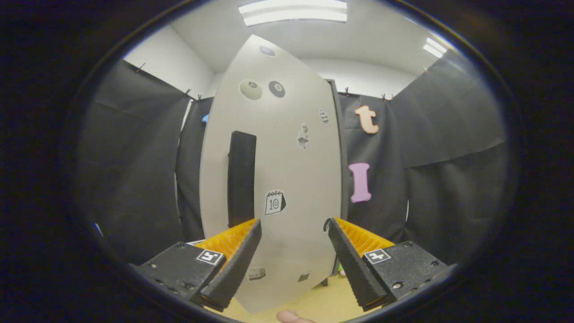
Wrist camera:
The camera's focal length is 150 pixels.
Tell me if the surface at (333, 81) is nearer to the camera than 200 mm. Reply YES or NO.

NO

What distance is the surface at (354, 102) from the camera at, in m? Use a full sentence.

The surface at (354, 102) appears at a camera distance of 1.029 m.

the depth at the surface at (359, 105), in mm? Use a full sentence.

The surface at (359, 105) has a depth from the camera of 1020 mm.

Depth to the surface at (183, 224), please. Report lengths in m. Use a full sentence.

Measured from the camera, the surface at (183, 224) is 0.841 m away.

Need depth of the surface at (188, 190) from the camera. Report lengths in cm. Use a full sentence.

The camera is separated from the surface at (188, 190) by 87.4 cm.

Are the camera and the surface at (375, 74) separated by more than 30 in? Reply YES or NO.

YES

